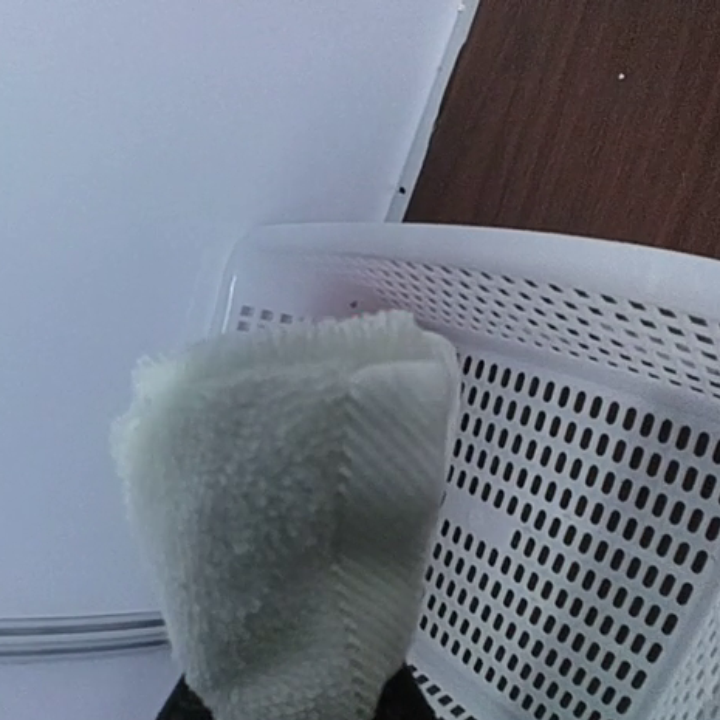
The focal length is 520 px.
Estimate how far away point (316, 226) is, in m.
0.260
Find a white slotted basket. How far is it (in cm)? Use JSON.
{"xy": [598, 573], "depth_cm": 20.7}
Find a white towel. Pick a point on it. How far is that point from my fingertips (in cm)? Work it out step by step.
Where the fingertips would meet: at (295, 656), depth ≈ 9.3 cm
White towel: at (282, 456), depth ≈ 6.4 cm
Ahead = object depth − fingertip depth = 6.4 − 9.3 = -2.9 cm
Right of the fingertips ≈ -0.2 cm
Down from the fingertips ≈ -4.5 cm
Straight-line distance = √(ahead² + right² + down²) = √((-2.9)² + (-0.2)² + (-4.5)²) = 5.4 cm
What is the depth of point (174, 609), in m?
0.065
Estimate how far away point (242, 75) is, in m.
0.286
